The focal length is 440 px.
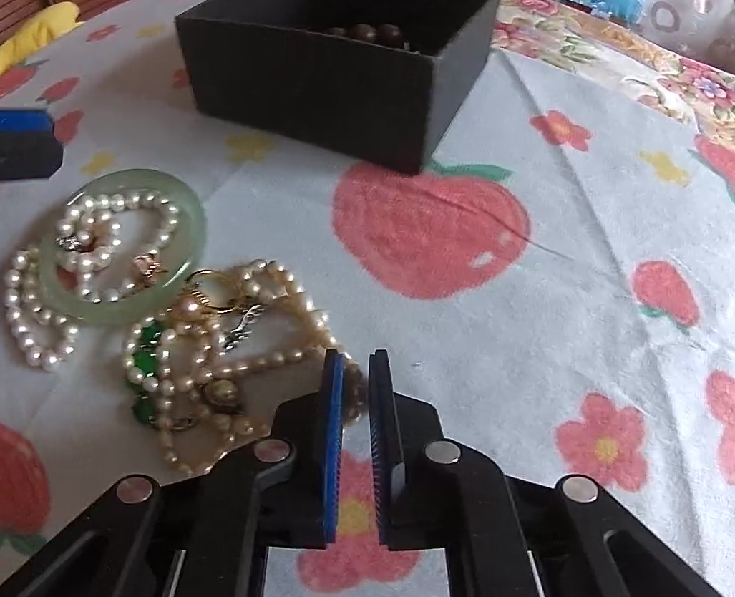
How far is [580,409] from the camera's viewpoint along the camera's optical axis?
126 millimetres

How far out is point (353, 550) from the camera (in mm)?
104

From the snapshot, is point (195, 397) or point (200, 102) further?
point (200, 102)

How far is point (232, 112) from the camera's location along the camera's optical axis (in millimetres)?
196

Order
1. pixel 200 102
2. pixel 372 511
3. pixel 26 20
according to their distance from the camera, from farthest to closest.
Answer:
1. pixel 26 20
2. pixel 200 102
3. pixel 372 511

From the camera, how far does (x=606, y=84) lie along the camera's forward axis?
0.789 meters

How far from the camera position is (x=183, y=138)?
195mm

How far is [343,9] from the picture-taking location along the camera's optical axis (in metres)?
0.237

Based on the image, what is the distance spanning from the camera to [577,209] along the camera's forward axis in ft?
0.573

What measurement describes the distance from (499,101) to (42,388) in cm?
25.5

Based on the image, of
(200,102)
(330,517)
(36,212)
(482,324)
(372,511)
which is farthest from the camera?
(200,102)

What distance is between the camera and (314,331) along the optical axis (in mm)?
136

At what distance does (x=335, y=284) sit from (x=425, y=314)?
0.032 metres

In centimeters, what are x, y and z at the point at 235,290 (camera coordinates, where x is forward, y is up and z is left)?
(14.7, 0.2, 4.5)

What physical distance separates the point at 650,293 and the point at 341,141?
14.5 cm

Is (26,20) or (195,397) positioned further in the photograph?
(26,20)

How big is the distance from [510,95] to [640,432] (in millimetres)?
191

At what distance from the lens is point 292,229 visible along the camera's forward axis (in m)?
0.164

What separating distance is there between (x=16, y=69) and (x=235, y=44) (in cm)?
30.0

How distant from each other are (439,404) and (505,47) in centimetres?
98.9

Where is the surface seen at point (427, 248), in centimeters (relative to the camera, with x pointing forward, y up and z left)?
(16.0, 1.8, -2.2)

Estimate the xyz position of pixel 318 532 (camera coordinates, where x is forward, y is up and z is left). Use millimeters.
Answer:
(70, -42, 8)
